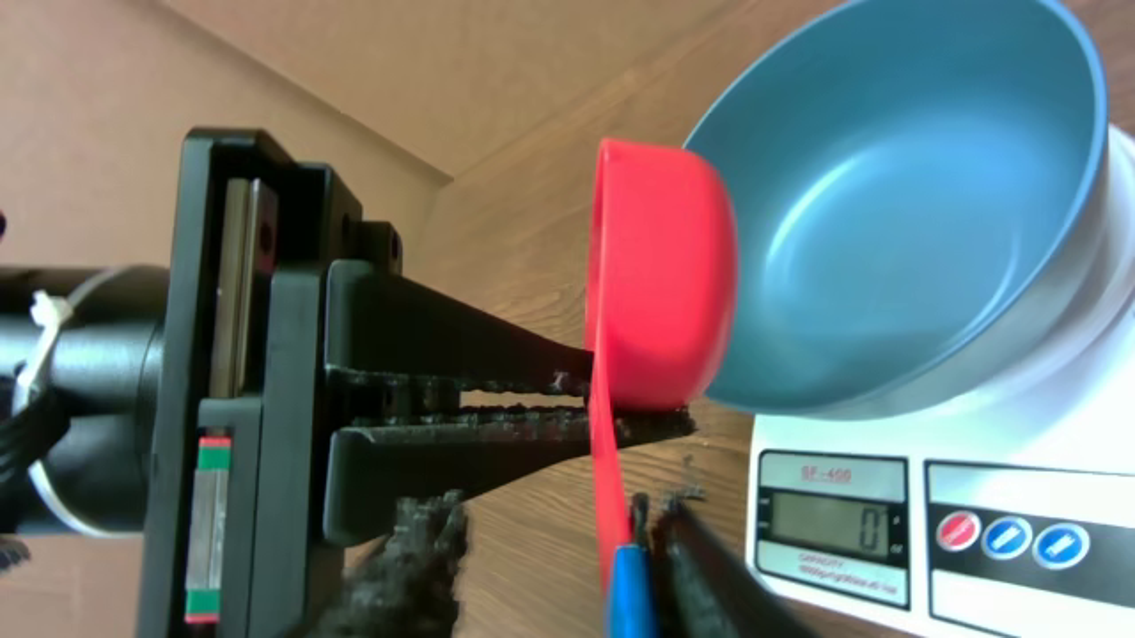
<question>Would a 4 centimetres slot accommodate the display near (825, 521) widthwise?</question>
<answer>yes</answer>
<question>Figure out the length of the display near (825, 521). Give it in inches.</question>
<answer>1.9 inches</answer>
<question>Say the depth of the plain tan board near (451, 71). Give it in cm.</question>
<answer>67.4 centimetres</answer>
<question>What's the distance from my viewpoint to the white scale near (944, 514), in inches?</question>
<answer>8.3 inches</answer>
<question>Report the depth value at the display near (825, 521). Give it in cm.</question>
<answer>24.5 centimetres</answer>
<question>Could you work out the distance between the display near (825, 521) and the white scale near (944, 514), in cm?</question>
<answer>4.7 centimetres</answer>
